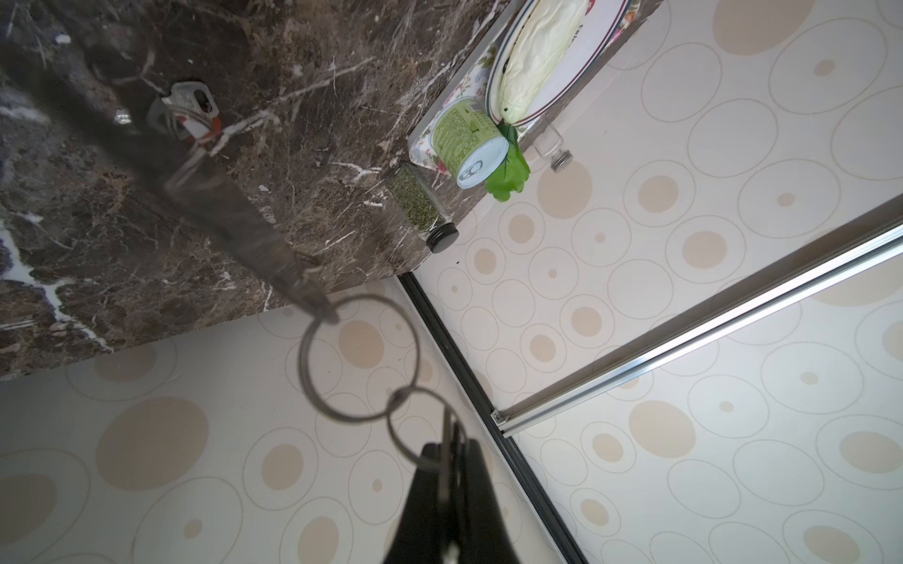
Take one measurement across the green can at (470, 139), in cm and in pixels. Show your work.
Actual size: about 7.1 cm
Edges: (440, 159), (495, 124)
Size in pixels = sqrt((495 - 440)^2 + (159 - 124)^2) = 65 px
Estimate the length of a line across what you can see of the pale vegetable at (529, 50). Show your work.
Actual size: about 4.6 cm
Edges: (515, 42), (556, 66)
Size in pixels = sqrt((556 - 515)^2 + (66 - 42)^2) = 48 px
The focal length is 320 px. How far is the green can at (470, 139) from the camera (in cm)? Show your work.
Depth = focal length * actual size / size in pixels = 320 * 7.1 / 65 = 35.0 cm
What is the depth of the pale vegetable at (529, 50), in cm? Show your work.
Depth = focal length * actual size / size in pixels = 320 * 4.6 / 48 = 30.7 cm
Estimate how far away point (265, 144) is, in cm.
26.1
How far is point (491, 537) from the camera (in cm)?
6.2
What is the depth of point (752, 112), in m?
0.458
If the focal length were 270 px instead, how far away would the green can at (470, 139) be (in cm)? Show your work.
Depth = focal length * actual size / size in pixels = 270 * 7.1 / 65 = 29.5 cm
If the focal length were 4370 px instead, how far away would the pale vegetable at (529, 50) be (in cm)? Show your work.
Depth = focal length * actual size / size in pixels = 4370 * 4.6 / 48 = 418.8 cm
